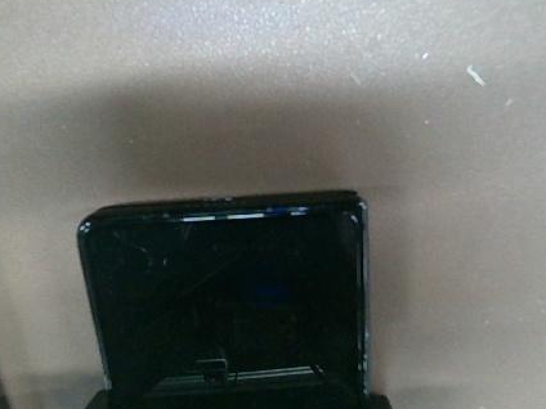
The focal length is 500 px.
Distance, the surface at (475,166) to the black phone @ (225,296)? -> ~7.2cm.
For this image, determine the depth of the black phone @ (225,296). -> ~12.7cm.
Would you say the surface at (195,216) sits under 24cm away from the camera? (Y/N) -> Y.
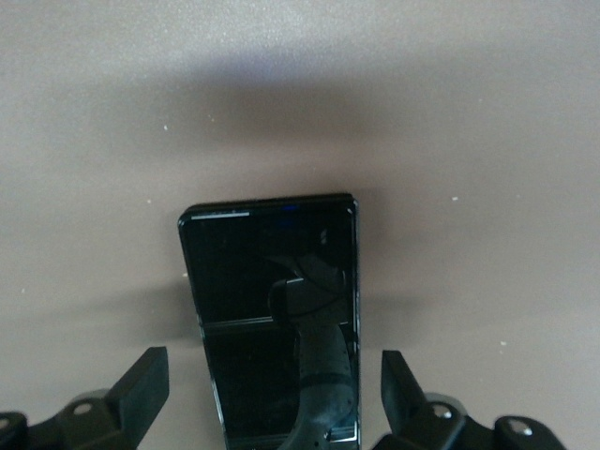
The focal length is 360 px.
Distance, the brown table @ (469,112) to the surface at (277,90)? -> ~7.4cm.
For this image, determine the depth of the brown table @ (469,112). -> ~13.9cm.
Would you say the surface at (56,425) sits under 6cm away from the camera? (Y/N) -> N.
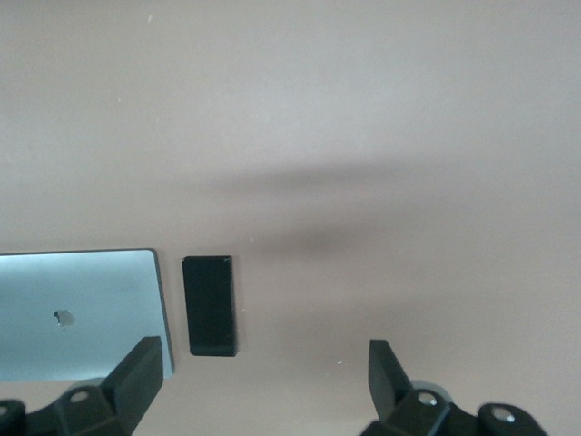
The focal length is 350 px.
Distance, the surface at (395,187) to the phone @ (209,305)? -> ~31.8cm.
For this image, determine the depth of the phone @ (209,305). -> ~52.2cm.
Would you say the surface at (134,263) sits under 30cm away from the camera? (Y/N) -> N.
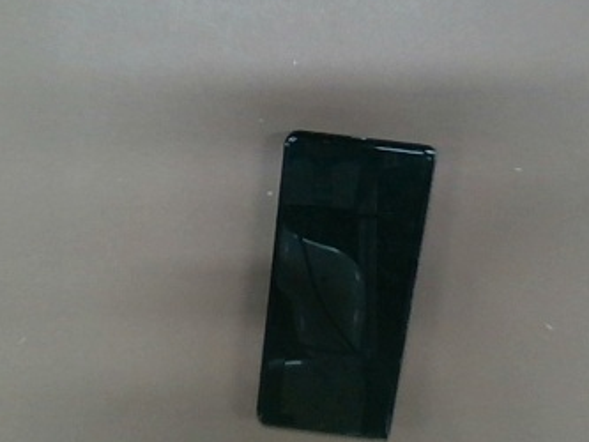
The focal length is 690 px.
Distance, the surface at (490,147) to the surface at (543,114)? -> ~2.9cm.
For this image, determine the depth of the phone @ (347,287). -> ~34.2cm.
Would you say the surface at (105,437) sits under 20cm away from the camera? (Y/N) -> N.
